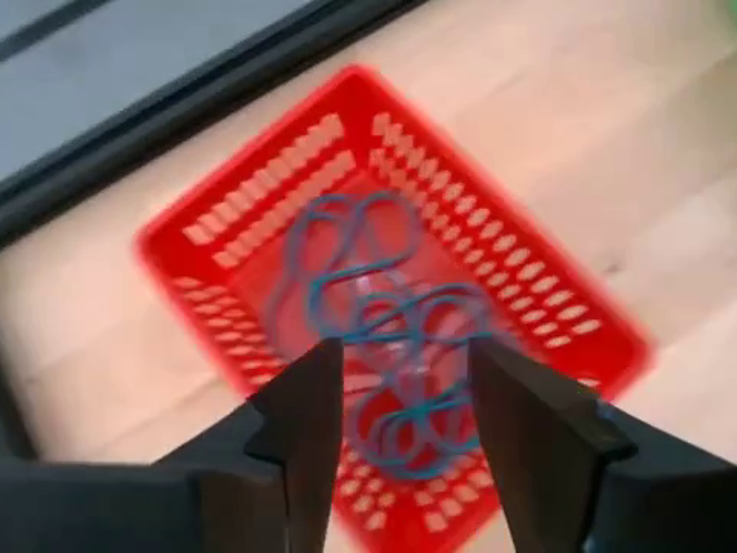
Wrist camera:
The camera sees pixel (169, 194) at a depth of 24.5 cm.
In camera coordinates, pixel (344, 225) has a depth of 23.1 cm.
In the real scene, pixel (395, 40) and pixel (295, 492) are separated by 25.0 cm, point to point.
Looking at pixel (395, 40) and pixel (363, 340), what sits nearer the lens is pixel (363, 340).
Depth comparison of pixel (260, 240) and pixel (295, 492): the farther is pixel (260, 240).
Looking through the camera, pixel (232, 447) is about 6.0 cm away.
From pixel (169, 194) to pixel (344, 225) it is 9.0 cm.
